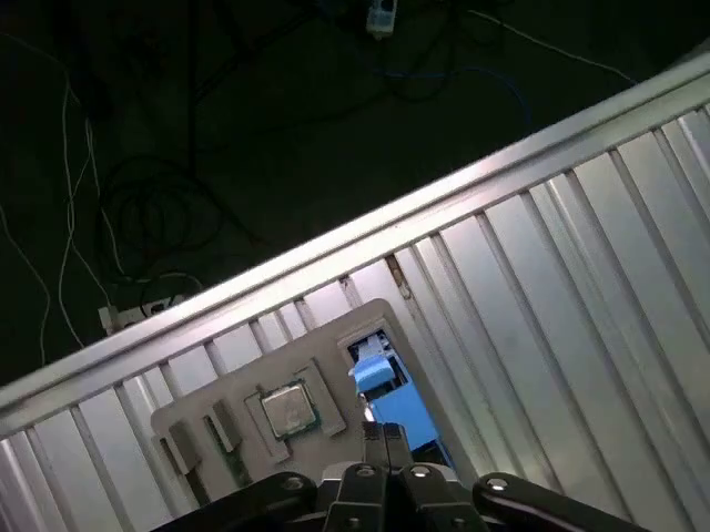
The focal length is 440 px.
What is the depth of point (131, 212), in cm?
120.8
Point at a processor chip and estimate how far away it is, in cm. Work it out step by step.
Pixel: (292, 416)
Edges: (280, 388), (298, 432)
Apparent span = sqrt((298 - 280)**2 + (432 - 388)**2) = 48 px
Real span ~ 3.6 cm
Distance = focal length * real span / apparent span = 440 * 3.6 / 48 = 33.0 cm
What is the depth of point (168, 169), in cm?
120.7
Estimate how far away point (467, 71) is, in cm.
120.7
